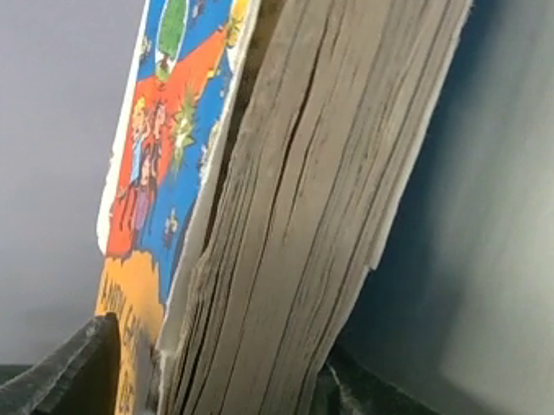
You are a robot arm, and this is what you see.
- Which is nearer to the camera, would you say: pixel <339, 352> or pixel <146, 195>?
- Pixel <339, 352>
- how much deeper in the frame is pixel <74, 268> than pixel <147, 250>
Give it in meters.
- Approximately 0.562 metres
- Distance of pixel <451, 97> from the lens (meters)?
- Approximately 0.124 metres
